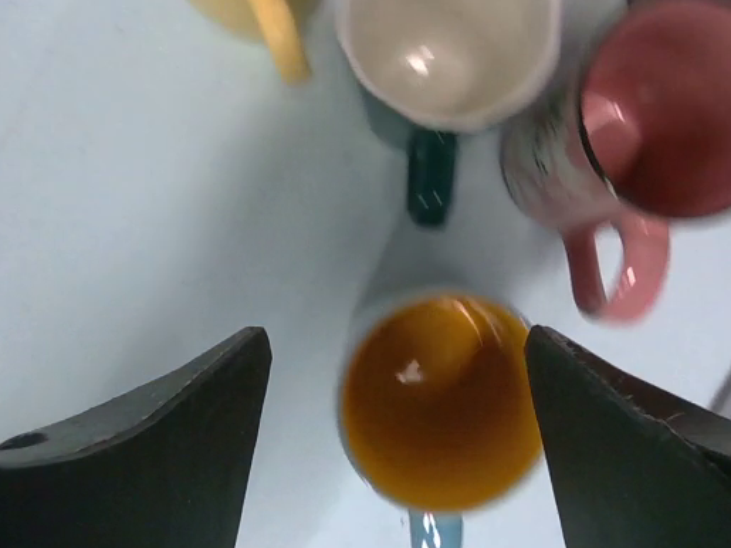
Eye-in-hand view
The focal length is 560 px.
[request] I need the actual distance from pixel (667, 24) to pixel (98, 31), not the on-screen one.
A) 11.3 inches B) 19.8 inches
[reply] A
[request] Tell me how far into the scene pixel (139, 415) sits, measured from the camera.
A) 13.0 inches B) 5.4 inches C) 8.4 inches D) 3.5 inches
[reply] D
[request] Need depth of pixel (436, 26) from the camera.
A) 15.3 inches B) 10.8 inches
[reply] B
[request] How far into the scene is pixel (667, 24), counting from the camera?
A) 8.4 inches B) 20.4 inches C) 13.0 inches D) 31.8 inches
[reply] A
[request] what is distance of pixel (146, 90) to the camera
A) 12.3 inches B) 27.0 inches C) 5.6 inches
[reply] A
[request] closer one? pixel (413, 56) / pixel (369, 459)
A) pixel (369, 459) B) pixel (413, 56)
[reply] A
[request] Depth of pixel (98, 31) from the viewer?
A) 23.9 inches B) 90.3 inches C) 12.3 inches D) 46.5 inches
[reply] C
